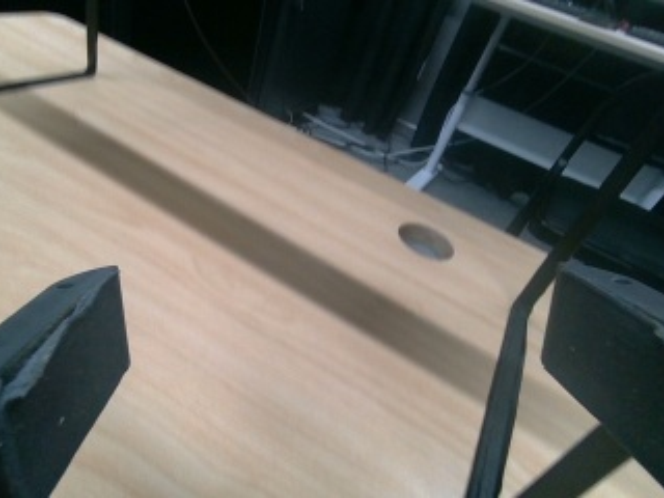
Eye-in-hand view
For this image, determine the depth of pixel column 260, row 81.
1973 mm
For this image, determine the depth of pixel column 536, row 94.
2028 mm
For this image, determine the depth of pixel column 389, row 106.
2531 mm
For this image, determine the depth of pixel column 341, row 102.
2631 mm
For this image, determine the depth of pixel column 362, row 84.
2528 mm
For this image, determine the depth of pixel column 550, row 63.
1923 mm
